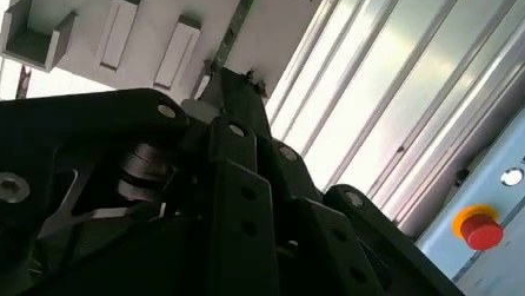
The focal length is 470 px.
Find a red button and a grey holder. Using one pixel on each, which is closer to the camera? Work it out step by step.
Red button: pixel (482, 232), depth ≈ 36.8 cm
Grey holder: pixel (37, 50), depth ≈ 33.1 cm
Depths: 33.1 < 36.8
Closer: grey holder
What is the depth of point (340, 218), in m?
0.101
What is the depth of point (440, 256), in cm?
40.6
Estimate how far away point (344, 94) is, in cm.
37.8
